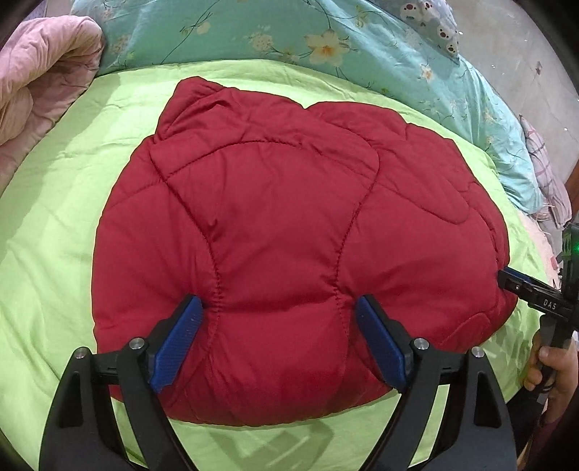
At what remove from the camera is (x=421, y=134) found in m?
0.221

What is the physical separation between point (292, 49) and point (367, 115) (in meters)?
0.349

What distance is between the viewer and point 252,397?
0.085m

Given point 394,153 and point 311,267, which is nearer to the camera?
point 311,267

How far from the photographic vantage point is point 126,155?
0.231 m

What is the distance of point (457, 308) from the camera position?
101 millimetres

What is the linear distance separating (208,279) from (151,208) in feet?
0.179

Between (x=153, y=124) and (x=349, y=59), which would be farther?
(x=349, y=59)

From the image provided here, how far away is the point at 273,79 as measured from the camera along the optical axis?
1.324ft

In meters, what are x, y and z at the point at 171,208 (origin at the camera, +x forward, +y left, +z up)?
(0.114, 0.060, 0.016)

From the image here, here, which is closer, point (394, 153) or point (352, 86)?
point (394, 153)

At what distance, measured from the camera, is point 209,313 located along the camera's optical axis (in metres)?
0.103

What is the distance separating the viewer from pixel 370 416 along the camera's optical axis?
0.126m

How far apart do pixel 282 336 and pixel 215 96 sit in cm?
19.5

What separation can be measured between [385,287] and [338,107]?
0.201 meters

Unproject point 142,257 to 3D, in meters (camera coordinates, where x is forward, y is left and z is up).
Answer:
(0.102, 0.072, -0.010)

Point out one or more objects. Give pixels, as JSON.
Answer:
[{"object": "matt green sheet", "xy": [54, 225]}]

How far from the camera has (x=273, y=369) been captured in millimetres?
90
